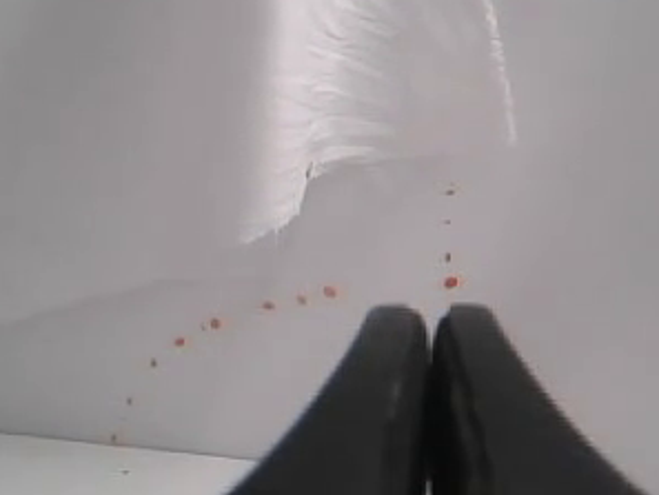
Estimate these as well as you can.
> Tell me whether pixel (x=438, y=365) is closer to the camera than pixel (x=98, y=422). Return a boolean.
True
> What depth would a depth sensor at the camera report for pixel (x=382, y=411) (mm)? Leave out the unit.
92
> What's the distance to pixel (x=118, y=493) from the camera position (mm)? Leave out the unit.
725
> Quick one: depth of pixel (x=7, y=453) (mm)? Leave out the unit.
770
> If you measured straight from pixel (x=160, y=114) to pixel (x=7, y=453) with a ruler, what would you get (mm)? Leave out the unit.
254
> What's the depth of pixel (x=653, y=103) in this frame (mm)? Leave out the unit.
646
